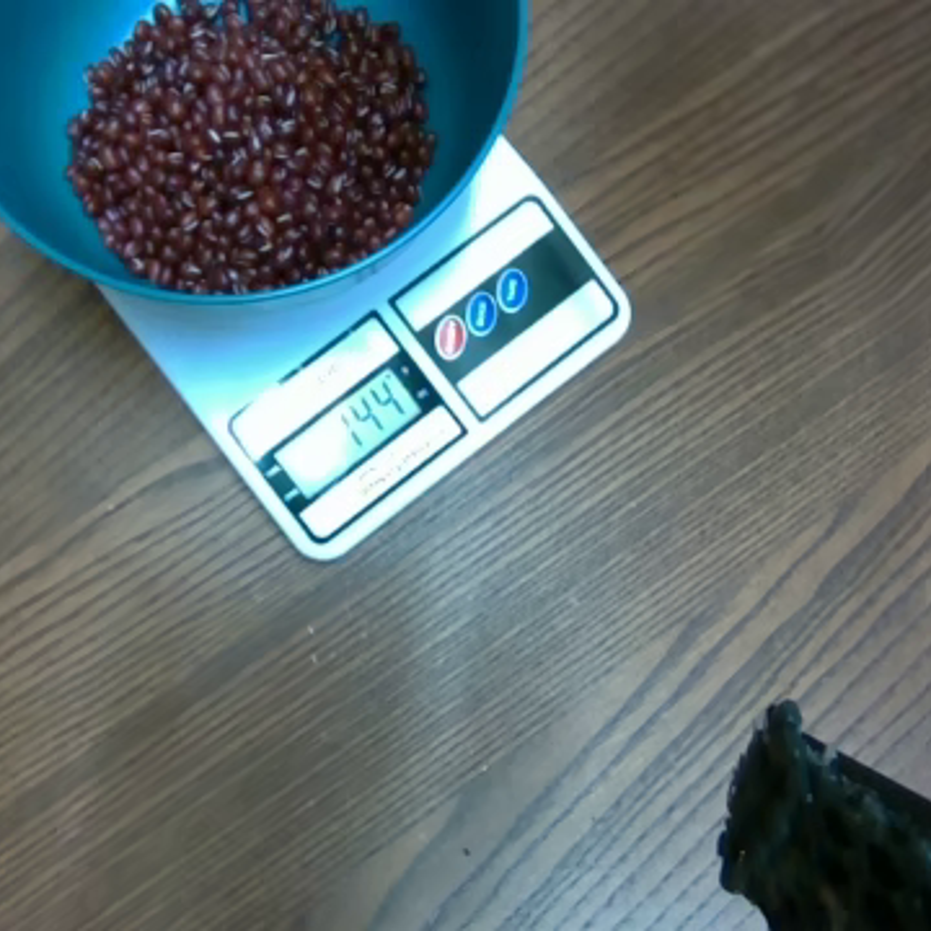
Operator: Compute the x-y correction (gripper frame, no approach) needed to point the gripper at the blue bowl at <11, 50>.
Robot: 10.6 centimeters left, 7.5 centimeters up
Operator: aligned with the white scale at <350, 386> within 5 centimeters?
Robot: yep
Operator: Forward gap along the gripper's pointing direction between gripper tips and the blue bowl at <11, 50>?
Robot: 22.1 centimeters
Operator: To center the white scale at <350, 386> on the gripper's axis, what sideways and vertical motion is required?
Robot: 0.1 centimeters right, 3.4 centimeters down
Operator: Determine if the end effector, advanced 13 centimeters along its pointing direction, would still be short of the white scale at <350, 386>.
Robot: yep
